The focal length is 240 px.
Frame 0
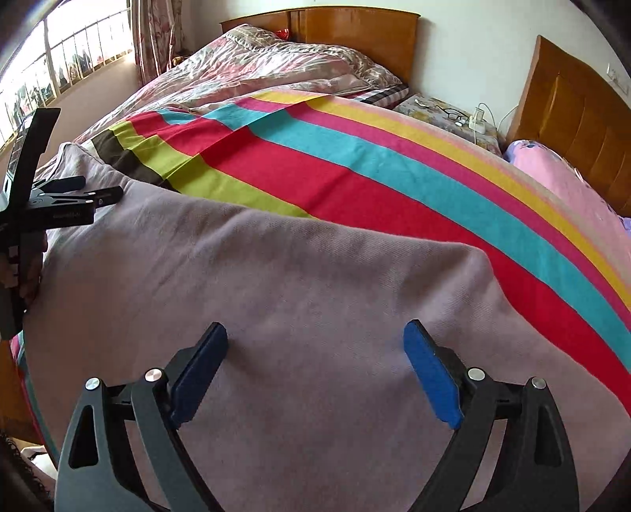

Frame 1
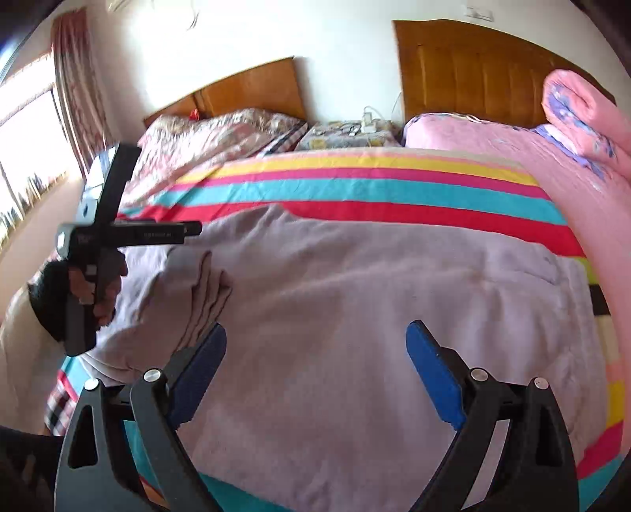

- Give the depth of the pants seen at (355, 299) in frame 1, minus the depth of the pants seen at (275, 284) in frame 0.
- 7.2 centimetres
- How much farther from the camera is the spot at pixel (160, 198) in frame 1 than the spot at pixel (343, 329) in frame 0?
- 35.6 centimetres
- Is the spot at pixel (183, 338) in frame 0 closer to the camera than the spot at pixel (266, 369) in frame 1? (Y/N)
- Y
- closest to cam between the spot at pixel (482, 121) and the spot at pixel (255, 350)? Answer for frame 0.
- The spot at pixel (255, 350)
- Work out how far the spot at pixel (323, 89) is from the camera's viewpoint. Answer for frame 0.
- 80.0 centimetres
